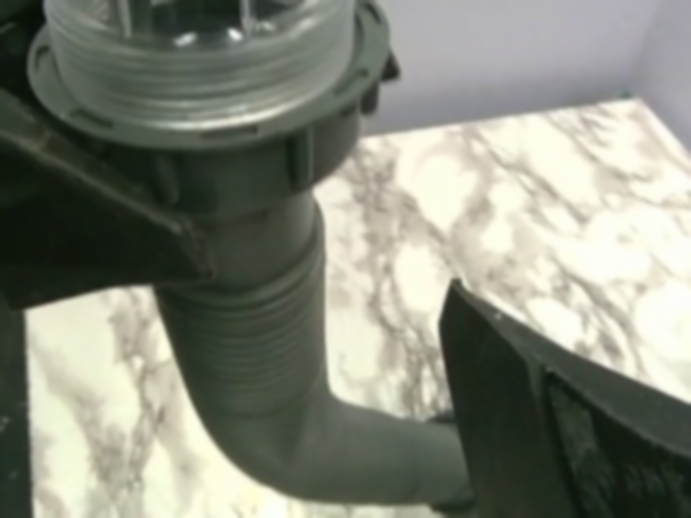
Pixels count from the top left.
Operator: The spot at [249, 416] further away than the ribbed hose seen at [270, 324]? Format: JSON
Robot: {"estimate": true}
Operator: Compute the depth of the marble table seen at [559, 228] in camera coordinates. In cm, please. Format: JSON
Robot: {"estimate_cm": 76.7}
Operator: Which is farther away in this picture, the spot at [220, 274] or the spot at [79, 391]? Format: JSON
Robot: {"estimate": "spot at [79, 391]"}
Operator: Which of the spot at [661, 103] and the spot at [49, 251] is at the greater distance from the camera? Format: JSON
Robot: {"estimate": "spot at [661, 103]"}
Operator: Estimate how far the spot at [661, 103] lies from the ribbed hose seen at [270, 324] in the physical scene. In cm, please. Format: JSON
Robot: {"estimate_cm": 83.6}
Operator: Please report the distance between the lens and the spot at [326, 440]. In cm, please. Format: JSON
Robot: {"estimate_cm": 24.1}
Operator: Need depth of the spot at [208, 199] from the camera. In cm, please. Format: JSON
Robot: {"estimate_cm": 13.2}
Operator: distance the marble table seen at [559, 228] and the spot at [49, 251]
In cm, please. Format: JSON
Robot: {"estimate_cm": 67.5}
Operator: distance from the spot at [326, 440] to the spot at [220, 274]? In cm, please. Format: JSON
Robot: {"estimate_cm": 9.6}
